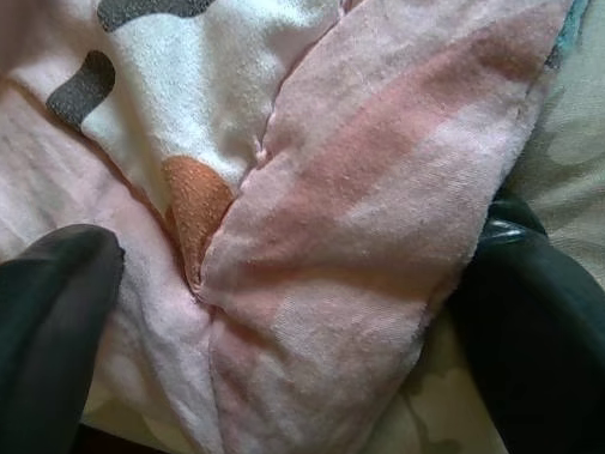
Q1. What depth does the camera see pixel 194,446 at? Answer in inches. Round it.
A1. Estimated at 4 in.

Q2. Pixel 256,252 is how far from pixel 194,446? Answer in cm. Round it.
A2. Roughly 4 cm.

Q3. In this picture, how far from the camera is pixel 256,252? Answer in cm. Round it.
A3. It's 8 cm away.

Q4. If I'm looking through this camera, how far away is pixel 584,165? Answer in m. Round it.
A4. The camera is 0.08 m from pixel 584,165.

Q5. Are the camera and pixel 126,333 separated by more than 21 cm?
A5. no

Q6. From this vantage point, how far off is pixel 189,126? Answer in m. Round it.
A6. Around 0.09 m.

